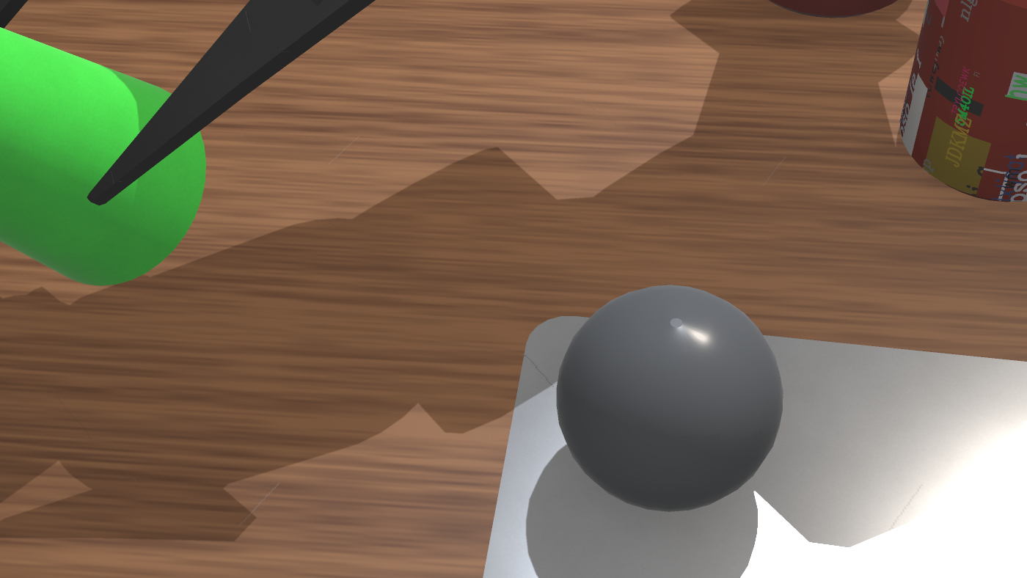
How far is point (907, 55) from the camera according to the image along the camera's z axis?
61.1 cm

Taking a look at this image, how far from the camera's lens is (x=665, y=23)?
62.6cm

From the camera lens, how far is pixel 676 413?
0.416 metres

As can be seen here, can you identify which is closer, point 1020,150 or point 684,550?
point 684,550

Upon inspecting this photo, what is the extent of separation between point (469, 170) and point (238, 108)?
9.8cm

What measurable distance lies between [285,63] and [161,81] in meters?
0.203

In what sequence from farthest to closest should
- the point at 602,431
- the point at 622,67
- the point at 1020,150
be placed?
1. the point at 622,67
2. the point at 1020,150
3. the point at 602,431

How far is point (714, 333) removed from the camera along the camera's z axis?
42.4cm

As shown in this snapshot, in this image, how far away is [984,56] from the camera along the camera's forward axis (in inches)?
19.95

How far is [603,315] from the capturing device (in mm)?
438

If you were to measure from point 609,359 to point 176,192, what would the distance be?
14.4cm

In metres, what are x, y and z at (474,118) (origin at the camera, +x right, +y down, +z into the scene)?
(-0.015, -0.066, 0.587)

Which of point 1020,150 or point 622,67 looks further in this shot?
point 622,67

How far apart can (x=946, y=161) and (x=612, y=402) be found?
0.193 metres

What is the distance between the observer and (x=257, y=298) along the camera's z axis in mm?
524

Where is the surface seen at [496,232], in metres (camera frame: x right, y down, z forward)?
(-0.006, -0.020, 0.545)

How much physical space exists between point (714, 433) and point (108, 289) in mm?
229

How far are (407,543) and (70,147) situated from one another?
15.2cm

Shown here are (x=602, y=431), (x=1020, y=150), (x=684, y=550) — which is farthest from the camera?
(x=1020, y=150)

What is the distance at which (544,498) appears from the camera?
46.6 centimetres

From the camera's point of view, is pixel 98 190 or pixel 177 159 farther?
pixel 177 159

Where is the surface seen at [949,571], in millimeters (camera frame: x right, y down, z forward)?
(128, 83, 447)

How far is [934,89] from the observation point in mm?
533
